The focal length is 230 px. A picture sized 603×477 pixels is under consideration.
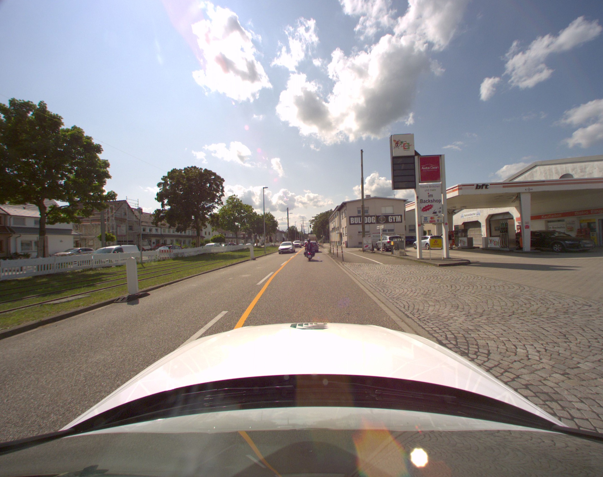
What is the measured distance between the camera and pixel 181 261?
2097cm

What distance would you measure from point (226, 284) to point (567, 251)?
847 inches

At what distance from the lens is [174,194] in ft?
90.5

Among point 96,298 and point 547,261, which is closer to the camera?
point 96,298

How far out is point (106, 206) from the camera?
16.7 meters

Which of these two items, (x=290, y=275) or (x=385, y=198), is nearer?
(x=290, y=275)

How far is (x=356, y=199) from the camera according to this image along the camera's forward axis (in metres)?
37.1

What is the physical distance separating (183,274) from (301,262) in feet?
23.5

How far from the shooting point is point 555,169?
20764 mm

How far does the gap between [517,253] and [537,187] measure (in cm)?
465

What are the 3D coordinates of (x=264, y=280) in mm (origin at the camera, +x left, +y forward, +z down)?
(1513, 8364, 1573)

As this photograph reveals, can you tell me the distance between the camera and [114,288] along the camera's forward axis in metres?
8.30

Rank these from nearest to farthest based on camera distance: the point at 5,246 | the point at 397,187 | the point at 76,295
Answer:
the point at 76,295
the point at 397,187
the point at 5,246

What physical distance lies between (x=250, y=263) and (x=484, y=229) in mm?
30715

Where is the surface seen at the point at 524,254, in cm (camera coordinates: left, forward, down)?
(-1421, 1463, 113)

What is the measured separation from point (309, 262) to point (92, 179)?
47.2ft

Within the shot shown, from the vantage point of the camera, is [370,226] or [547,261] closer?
[547,261]

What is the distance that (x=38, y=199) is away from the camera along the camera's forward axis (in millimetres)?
12970

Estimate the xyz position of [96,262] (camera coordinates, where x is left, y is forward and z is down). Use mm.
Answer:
(14368, 15522, 1728)

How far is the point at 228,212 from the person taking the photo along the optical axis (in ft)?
151

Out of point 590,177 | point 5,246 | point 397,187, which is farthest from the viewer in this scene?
point 5,246

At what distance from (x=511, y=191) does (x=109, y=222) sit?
2020 inches

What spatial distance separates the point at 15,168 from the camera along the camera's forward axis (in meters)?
11.6
